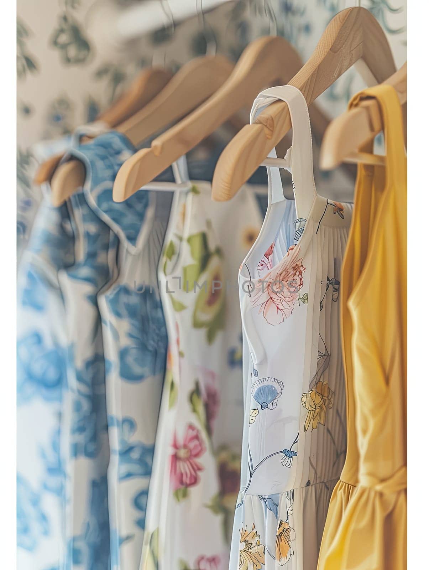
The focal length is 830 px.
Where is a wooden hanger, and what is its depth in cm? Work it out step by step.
Position in the image: (214, 111)
Edge pixels: (113, 191), (294, 50)
Size in the image = sqrt((294 - 113)^2 + (191 - 50)^2) = 229 px
Real size ≈ 25.0 cm
Distance = focal length * real size / size in the image = 830 * 25.0 / 229 = 90.6 cm
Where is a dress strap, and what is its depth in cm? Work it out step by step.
Position in the image: (296, 150)
Edge pixels: (282, 86), (302, 217)
Size in the image = sqrt((302 - 282)^2 + (217 - 86)^2) = 133 px
Real size ≈ 12.9 cm
Distance = focal length * real size / size in the image = 830 * 12.9 / 133 = 80.5 cm
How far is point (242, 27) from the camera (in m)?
1.119
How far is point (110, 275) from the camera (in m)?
0.985
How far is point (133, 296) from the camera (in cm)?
95.5
